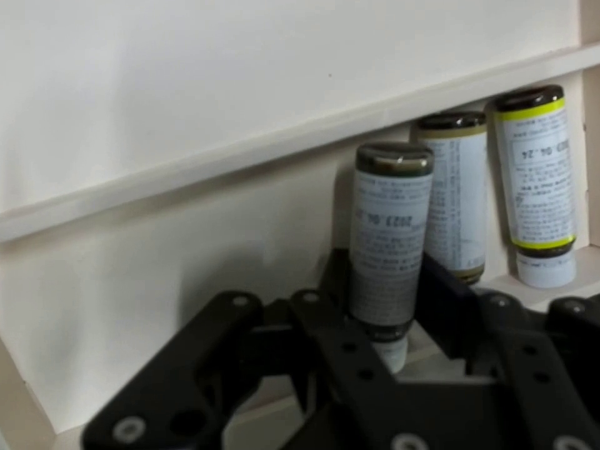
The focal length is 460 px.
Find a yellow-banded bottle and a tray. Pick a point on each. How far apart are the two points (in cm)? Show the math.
Yellow-banded bottle: at (538, 175), depth ~ 16.9 cm
Tray: at (100, 300), depth ~ 16.9 cm
Gap across the image ~ 16.8 cm
Depth gap = 16.9 - 16.9 = 0.0 cm
Total distance = sqrt(gap across the image**2 + depth gap**2) = sqrt(16.8**2 + 0.0**2) = 16.8 cm
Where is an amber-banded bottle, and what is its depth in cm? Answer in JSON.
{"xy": [458, 200], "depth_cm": 16.4}
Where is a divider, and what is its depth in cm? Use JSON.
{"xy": [270, 151], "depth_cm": 14.4}
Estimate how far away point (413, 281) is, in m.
0.149
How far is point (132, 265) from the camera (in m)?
0.168
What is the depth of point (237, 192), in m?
0.169
